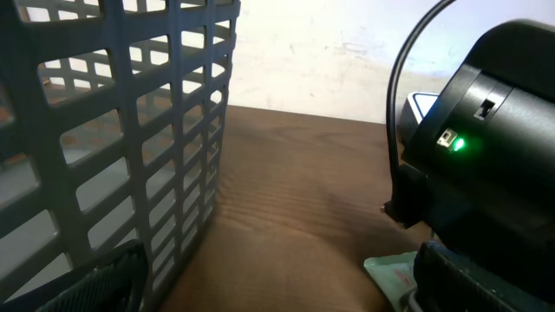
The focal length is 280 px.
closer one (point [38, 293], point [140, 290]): point [38, 293]
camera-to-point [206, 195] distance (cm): 27.2
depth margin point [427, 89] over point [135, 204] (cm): 41.9
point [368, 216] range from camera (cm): 36.3
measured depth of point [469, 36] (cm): 51.0
